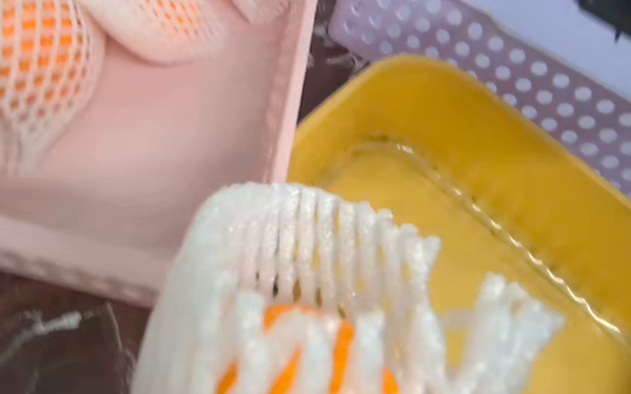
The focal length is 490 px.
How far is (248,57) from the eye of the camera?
0.338 metres

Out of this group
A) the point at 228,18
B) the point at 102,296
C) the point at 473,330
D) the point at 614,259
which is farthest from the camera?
the point at 228,18

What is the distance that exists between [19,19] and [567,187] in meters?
0.302

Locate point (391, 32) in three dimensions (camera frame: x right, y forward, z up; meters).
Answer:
(0.050, 0.346, 0.107)

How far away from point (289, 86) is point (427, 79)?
0.342ft

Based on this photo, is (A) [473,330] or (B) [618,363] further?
(B) [618,363]

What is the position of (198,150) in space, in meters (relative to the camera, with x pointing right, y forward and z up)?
(-0.072, 0.291, 0.027)

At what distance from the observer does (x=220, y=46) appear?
12.70 inches

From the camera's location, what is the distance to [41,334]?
0.219m

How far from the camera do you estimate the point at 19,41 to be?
0.708 ft

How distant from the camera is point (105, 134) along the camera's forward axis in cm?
27.7

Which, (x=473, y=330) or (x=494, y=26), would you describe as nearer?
(x=473, y=330)

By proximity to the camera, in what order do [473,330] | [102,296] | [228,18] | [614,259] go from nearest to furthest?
[473,330] → [102,296] → [614,259] → [228,18]

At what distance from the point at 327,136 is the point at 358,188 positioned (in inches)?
2.01

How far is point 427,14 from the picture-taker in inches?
12.64

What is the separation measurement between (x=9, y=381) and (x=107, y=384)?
0.139 feet

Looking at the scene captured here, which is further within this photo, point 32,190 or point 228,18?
point 228,18

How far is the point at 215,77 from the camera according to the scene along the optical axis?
32.2cm

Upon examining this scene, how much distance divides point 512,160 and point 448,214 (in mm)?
49

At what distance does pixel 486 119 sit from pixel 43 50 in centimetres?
24.6

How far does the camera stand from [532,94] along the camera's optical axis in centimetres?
32.8

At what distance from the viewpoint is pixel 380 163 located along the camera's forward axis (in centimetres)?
32.7

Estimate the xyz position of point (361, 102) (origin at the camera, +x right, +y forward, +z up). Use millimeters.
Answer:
(25, 284, 50)
